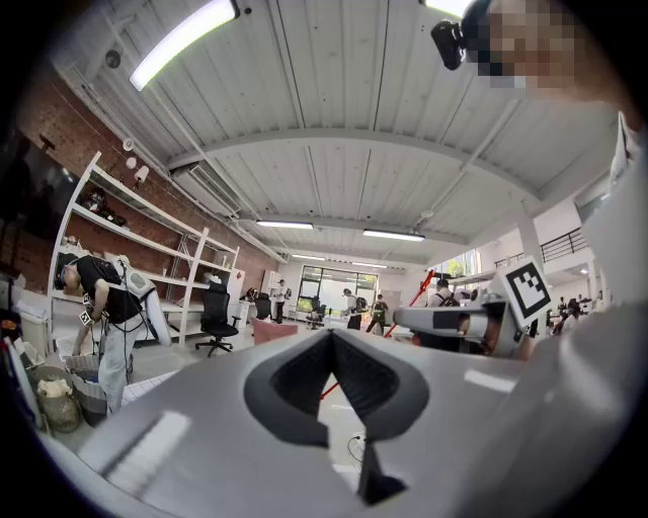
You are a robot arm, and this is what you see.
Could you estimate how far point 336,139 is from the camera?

about 124.7 centimetres

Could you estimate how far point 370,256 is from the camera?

about 468.9 centimetres

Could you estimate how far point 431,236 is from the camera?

about 286.5 centimetres

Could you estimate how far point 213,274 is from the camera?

about 279.1 centimetres

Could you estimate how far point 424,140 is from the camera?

about 118.9 centimetres

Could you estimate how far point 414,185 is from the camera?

about 187.1 centimetres

